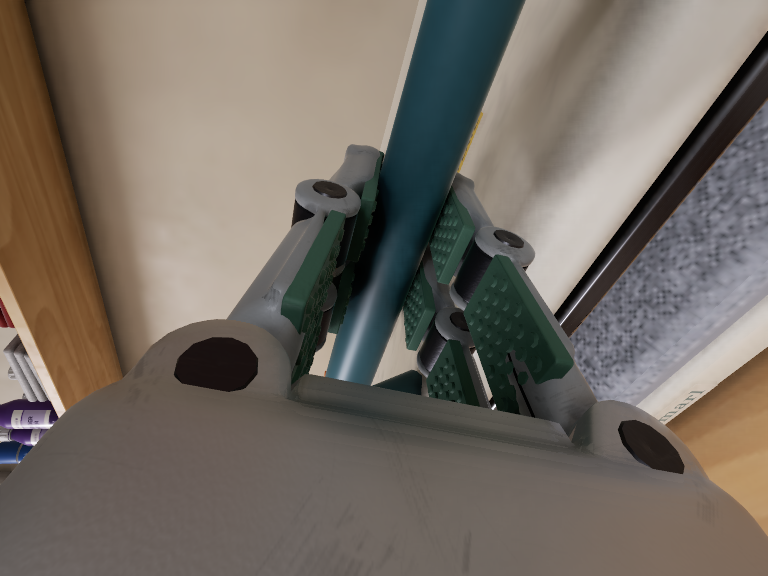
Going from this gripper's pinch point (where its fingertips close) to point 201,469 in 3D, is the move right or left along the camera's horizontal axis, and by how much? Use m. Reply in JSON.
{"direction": "left", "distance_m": 0.018}

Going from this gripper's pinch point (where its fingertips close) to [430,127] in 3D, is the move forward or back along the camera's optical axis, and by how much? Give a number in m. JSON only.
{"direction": "back", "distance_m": 0.040}

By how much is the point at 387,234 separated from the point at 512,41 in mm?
170

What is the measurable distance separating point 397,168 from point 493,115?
0.136 meters

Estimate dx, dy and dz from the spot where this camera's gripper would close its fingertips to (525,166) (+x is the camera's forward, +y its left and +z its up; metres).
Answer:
(0.016, -0.055, 0.033)

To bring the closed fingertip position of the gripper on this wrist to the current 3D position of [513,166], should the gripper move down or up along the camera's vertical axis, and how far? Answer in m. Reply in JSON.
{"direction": "up", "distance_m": 0.037}

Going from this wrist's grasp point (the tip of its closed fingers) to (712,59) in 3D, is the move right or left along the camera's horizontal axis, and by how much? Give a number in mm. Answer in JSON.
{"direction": "right", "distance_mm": 87}

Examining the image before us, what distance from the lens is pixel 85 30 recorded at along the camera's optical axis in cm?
47.5

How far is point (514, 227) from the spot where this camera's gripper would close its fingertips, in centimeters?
5.3

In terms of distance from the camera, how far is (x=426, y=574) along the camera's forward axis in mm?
27

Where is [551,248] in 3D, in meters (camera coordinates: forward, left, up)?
(0.134, -0.064, 0.015)

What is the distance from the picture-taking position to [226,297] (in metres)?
0.792

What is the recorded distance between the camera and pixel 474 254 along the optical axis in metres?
0.091

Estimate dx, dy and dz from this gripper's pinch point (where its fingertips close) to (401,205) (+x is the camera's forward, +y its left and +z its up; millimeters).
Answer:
(-27, -2, 7)

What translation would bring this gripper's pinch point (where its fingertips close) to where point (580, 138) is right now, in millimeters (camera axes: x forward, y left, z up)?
(-12, -62, 33)

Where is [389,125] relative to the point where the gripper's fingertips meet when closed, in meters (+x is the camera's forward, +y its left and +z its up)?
(0.332, -0.004, 0.197)

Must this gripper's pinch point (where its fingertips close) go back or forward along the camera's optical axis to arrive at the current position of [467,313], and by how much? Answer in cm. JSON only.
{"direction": "back", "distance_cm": 3.5}

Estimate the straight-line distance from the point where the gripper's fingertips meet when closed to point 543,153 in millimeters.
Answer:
66

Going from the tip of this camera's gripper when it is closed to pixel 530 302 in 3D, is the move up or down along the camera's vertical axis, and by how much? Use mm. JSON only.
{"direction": "down", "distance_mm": 20}

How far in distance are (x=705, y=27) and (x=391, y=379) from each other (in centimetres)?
18.9
